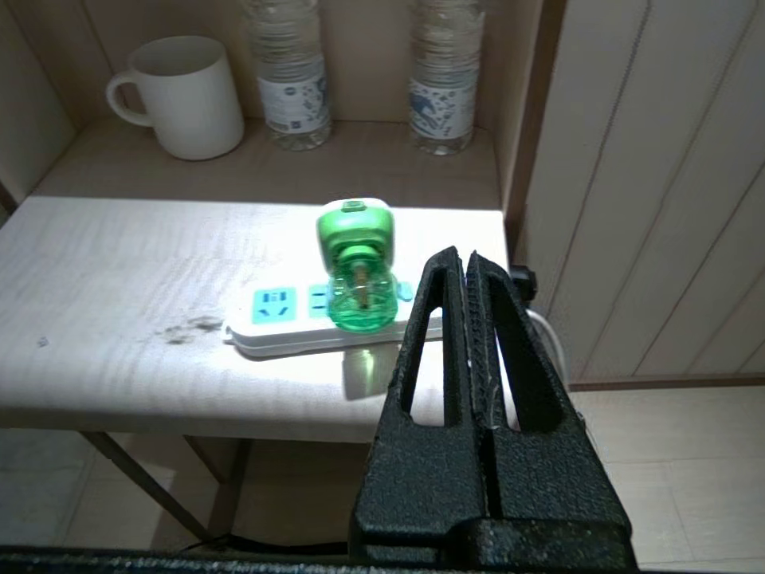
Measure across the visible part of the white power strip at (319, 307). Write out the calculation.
Real span ≈ 5.5 cm
Edges: (317, 278), (323, 349)
Span in pixels = sqrt((323 - 317)^2 + (349 - 278)^2) = 71 px
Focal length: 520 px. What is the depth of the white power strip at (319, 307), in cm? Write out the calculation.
Depth = focal length * real span / span in pixels = 520 * 5.5 / 71 = 40.3 cm
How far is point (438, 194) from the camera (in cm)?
51.2
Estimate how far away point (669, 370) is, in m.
1.11
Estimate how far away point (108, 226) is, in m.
0.48
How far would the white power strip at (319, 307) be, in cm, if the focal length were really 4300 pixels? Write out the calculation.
Depth = focal length * real span / span in pixels = 4300 * 5.5 / 71 = 333.1 cm
